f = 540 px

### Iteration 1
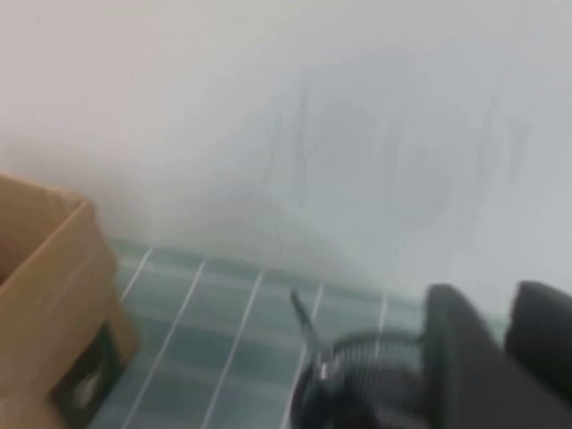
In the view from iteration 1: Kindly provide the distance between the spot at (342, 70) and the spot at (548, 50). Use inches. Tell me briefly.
Around 4.2 inches.

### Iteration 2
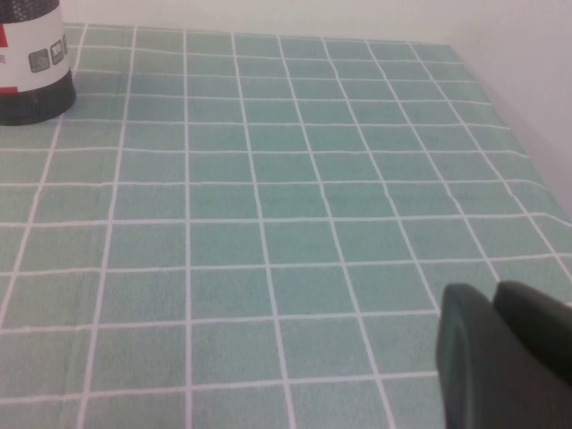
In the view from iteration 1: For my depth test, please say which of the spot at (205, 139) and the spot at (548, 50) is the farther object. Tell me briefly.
The farther one is the spot at (205, 139).
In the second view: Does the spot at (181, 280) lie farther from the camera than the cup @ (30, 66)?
No.
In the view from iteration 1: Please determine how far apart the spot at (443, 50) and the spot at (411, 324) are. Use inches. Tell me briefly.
Looks like 8.0 inches.
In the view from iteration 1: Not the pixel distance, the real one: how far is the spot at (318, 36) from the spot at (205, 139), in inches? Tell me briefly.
Around 4.7 inches.
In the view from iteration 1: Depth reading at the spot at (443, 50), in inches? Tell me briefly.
The spot at (443, 50) sits about 11.5 inches away.
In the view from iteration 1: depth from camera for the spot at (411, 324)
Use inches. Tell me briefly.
Maybe 15.8 inches.
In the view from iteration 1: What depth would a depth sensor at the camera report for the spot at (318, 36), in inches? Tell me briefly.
It's roughly 12.0 inches from the lens.
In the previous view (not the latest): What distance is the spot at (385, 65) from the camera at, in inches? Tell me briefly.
That's 11.9 inches.
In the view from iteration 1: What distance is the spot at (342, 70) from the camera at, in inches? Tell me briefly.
Close to 12.3 inches.
